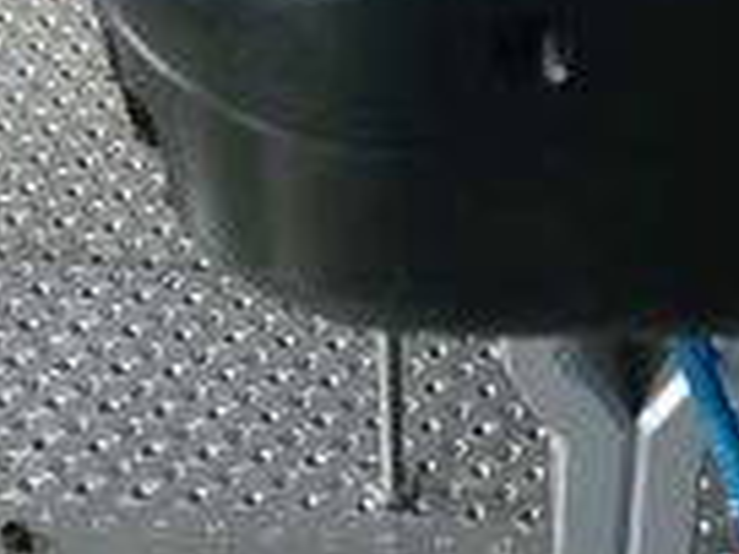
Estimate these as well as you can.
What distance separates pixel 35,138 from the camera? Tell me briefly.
74.5 cm, roughly.
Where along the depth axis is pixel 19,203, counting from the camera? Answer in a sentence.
It's roughly 71.3 cm from the lens.
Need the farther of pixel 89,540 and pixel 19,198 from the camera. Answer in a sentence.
The more distant is pixel 19,198.
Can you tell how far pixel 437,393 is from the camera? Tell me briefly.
Looks like 62.6 cm.
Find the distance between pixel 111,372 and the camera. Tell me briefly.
Estimated at 64.0 cm.
